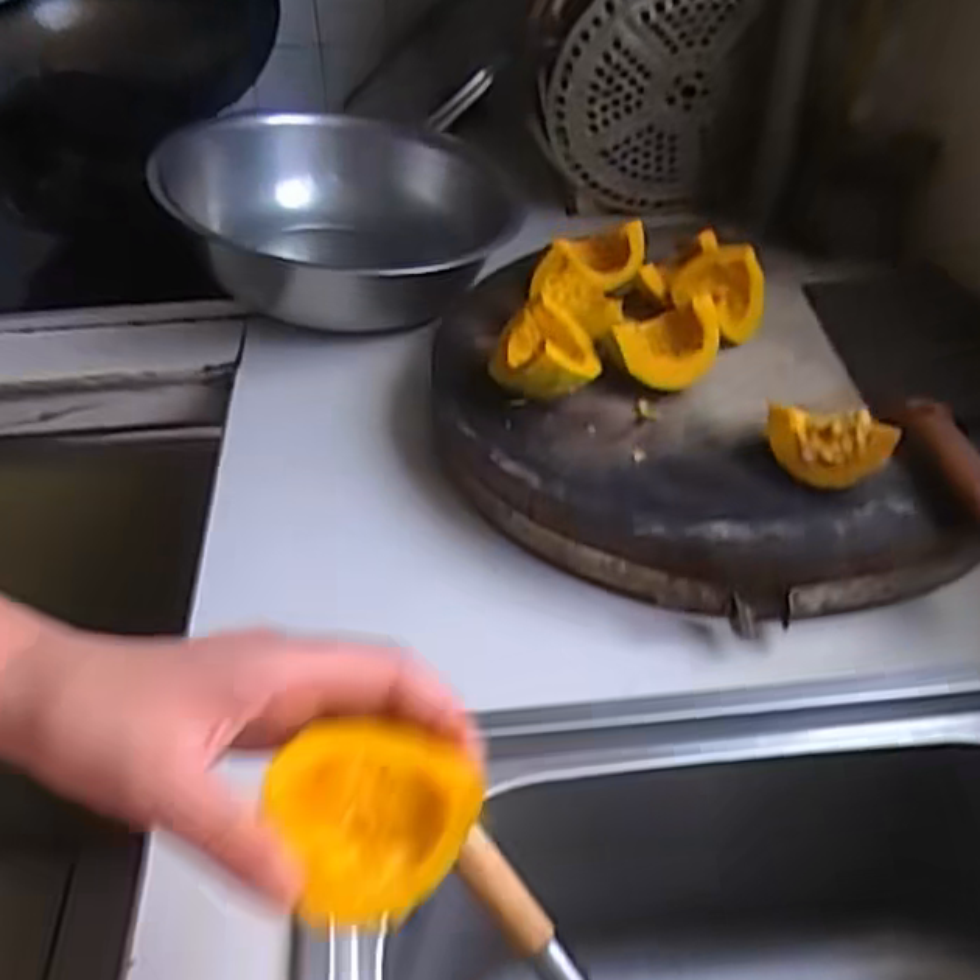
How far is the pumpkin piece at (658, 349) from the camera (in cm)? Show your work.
Edges: (613, 358), (718, 322)
Real span ≈ 7.2 cm
Span in pixels = √((718 - 613)² + (358 - 322)²) = 111 px
Focal length ≈ 960 px
Depth = focal length · real span / span in pixels = 960 · 7.2 / 111 = 62.3 cm
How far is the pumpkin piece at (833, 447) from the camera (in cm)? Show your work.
Edges: (765, 432), (900, 439)
Real span ≈ 7.5 cm
Span in pixels = √((900 - 765)² + (439 - 432)²) = 135 px
Depth = focal length · real span / span in pixels = 960 · 7.5 / 135 = 53.3 cm
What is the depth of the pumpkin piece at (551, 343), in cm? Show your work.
Edges: (520, 309), (592, 381)
Real span ≈ 6.4 cm
Span in pixels = √((592 - 520)² + (381 - 309)²) = 102 px
Depth = focal length · real span / span in pixels = 960 · 6.4 / 102 = 60.2 cm
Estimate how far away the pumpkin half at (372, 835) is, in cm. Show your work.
Edges: (261, 808), (481, 808)
Real span ≈ 6.8 cm
Span in pixels = 481 - 261 = 220 px
Depth = focal length · real span / span in pixels = 960 · 6.8 / 220 = 29.7 cm
